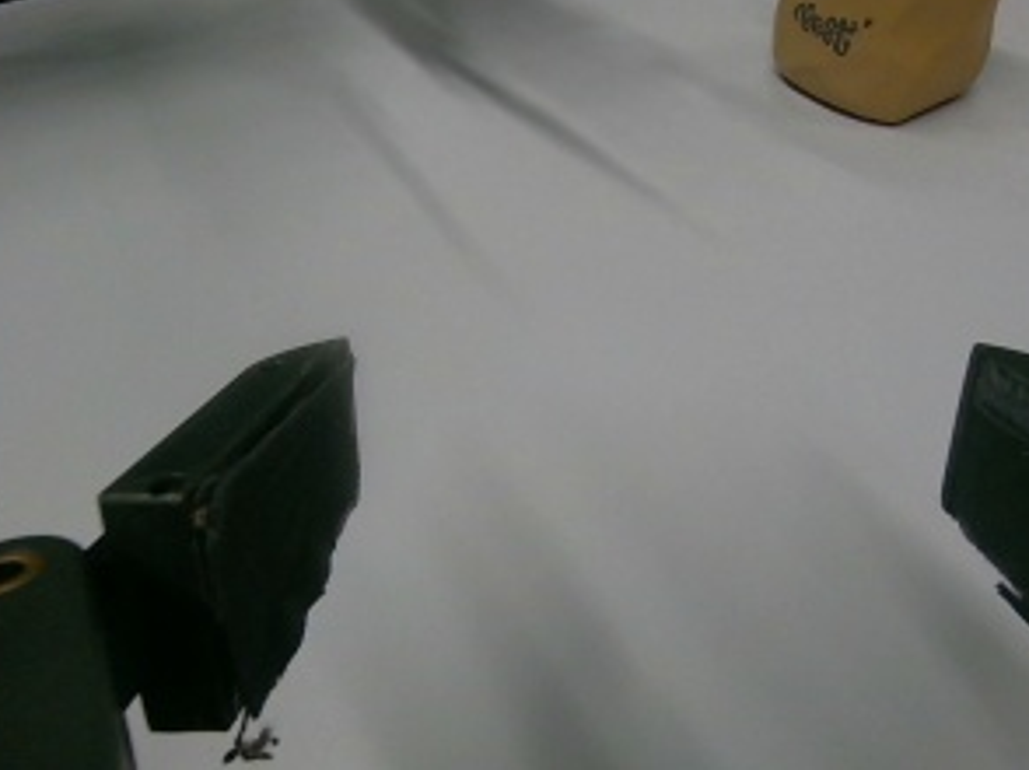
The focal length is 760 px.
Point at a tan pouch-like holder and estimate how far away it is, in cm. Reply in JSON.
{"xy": [883, 22], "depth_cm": 27.4}
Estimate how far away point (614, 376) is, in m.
0.22
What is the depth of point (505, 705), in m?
0.15
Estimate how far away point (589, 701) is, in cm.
15.3
